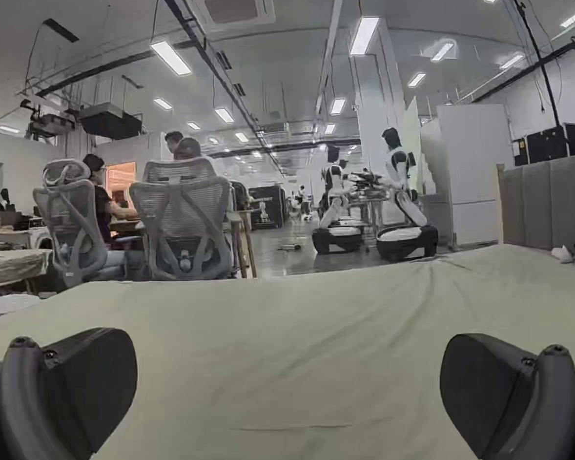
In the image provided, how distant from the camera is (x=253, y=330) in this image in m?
0.625

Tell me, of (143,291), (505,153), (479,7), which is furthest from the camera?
(479,7)

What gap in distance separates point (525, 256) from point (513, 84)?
806.1 cm

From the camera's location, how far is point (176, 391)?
0.383m

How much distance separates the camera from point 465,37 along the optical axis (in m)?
5.450

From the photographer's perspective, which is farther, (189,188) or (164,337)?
(189,188)

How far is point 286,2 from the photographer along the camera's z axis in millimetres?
4446

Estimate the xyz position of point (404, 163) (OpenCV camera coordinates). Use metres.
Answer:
(1.297, -0.714, 2.842)

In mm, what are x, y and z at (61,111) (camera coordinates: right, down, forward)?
(-5961, -2924, 5227)

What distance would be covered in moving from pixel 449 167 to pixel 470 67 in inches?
229.27

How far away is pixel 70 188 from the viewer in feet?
4.307

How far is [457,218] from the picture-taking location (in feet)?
9.522

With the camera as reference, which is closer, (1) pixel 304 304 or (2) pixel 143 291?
(1) pixel 304 304

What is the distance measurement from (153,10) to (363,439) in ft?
21.411

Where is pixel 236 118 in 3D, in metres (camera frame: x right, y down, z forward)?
(-1.561, -3.357, 7.870)

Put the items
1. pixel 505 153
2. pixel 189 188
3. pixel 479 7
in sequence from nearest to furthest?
pixel 189 188 < pixel 505 153 < pixel 479 7

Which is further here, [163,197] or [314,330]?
[163,197]

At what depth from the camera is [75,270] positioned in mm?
1399

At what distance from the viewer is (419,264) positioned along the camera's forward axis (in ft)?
3.362

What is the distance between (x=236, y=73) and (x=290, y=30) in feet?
7.253

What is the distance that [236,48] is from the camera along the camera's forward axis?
5.974m

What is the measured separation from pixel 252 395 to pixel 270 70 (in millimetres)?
8106

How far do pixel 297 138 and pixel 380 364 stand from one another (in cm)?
831.5
